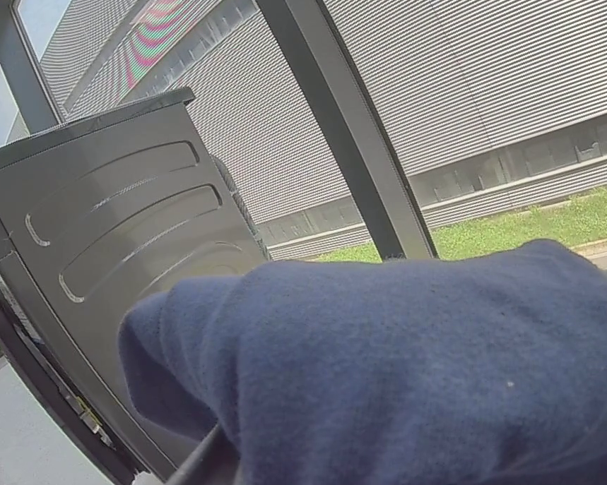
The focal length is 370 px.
Operator: When you look at this photo, can you tell me which of the two, the spot at [85, 44] or the spot at [470, 130], is positioned farther away from the camera that took it?
Robot: spot at [85, 44]
Operator: Guess how far the spot at [209, 96] is from the lens. (Unit: inches) Roughly is fine. Just the number.
Robot: 41
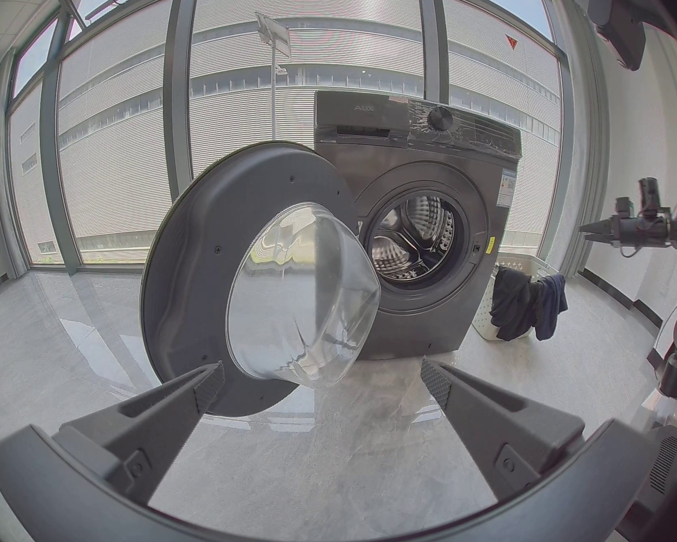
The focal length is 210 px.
Operator: When you look at this photo, can you tell me which of the two, the spot at [288, 98] or the spot at [492, 285], is positioned farther away from the camera that took it?
Robot: spot at [288, 98]
Operator: Guess how far the spot at [383, 182] is from the lens. (Unit: inches) Roughly is fine. Just the number.
Robot: 19
